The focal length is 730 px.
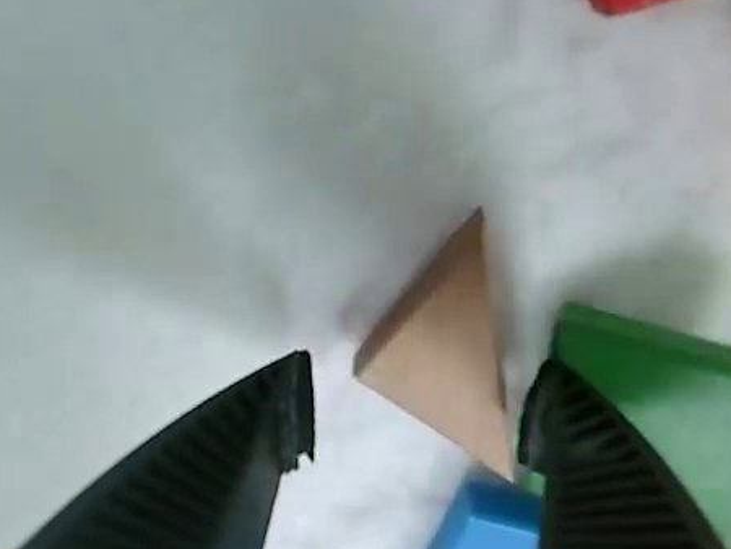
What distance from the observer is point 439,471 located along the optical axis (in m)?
0.148

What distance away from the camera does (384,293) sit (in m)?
0.129

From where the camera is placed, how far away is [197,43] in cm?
10.8

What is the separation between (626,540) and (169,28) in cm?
9.2

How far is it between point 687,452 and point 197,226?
9.4 cm

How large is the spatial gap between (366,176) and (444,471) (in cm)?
6.5

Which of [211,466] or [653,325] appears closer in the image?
[211,466]

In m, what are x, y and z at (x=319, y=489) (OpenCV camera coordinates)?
(-0.009, 0.044, 0.149)

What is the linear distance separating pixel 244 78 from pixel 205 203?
0.022 metres

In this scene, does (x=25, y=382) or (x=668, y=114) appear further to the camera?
(x=25, y=382)

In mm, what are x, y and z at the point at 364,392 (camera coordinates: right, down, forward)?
(0, 22, 139)

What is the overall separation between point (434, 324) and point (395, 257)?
1.3 centimetres

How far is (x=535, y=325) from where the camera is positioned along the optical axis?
13.1 centimetres

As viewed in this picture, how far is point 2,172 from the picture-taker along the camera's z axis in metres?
0.119

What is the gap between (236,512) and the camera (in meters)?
0.094

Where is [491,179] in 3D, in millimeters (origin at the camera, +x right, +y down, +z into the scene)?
(20, -15, 118)

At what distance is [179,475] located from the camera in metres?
0.097

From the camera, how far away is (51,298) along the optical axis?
12.9cm

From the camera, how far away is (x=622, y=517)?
91mm
